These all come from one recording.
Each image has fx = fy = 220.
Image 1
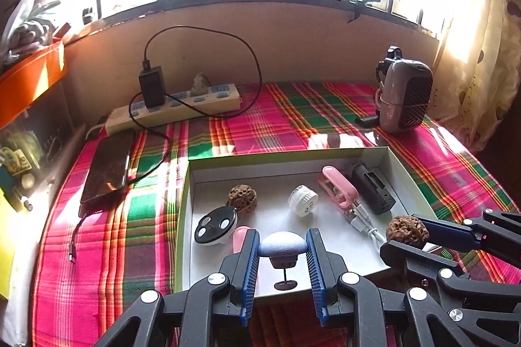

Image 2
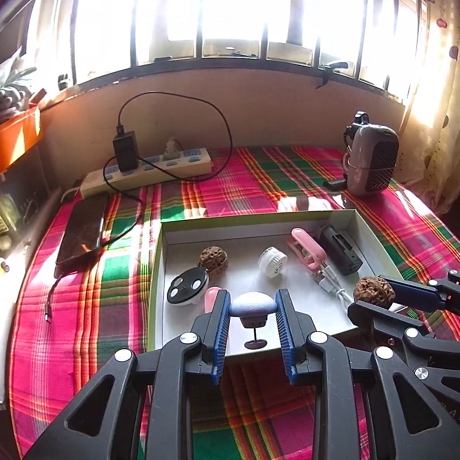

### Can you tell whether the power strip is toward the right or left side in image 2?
left

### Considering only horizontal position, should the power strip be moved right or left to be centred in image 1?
right

